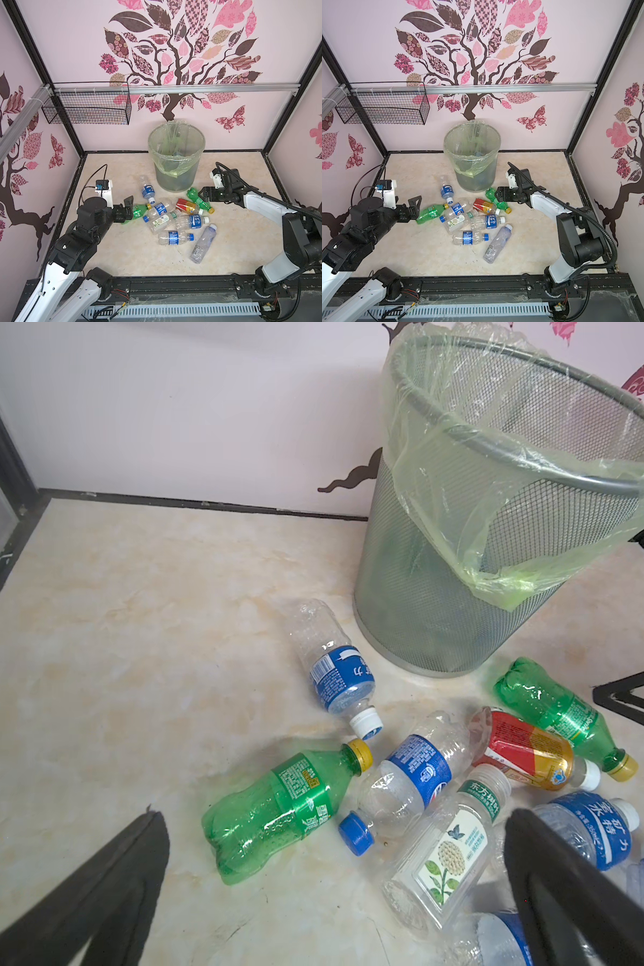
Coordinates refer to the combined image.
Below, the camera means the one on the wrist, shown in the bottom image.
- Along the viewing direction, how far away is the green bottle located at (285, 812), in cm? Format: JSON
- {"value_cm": 30.4}
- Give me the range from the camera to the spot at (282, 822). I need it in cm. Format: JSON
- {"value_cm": 30.2}
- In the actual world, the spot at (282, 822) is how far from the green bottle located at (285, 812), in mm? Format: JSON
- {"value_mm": 7}
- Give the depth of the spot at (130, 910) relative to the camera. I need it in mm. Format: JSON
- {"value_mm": 87}
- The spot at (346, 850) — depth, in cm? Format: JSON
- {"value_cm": 34.6}
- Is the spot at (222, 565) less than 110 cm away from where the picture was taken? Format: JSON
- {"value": true}
